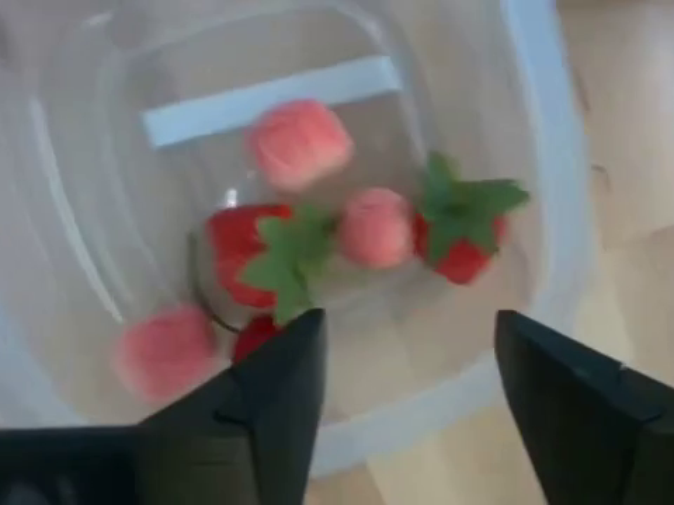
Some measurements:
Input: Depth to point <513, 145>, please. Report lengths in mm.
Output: approx. 165 mm
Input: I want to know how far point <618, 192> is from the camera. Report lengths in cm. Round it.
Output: approx. 17 cm
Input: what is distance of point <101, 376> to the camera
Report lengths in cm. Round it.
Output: approx. 18 cm
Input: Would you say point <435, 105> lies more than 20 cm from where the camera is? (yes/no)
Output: no
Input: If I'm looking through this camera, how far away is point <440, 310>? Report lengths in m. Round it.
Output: approx. 0.17 m
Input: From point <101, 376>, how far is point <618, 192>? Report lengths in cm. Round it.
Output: approx. 21 cm
